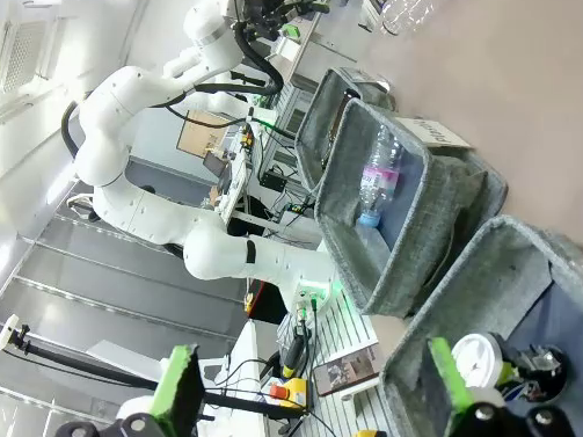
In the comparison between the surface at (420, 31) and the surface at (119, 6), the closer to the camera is the surface at (420, 31).
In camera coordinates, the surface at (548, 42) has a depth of 41 cm.
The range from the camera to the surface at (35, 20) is 261 cm.
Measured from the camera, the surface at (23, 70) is 272 cm away.
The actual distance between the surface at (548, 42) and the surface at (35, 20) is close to 349 cm.
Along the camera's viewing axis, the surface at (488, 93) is 50 cm out.
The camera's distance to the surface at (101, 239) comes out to 454 cm.
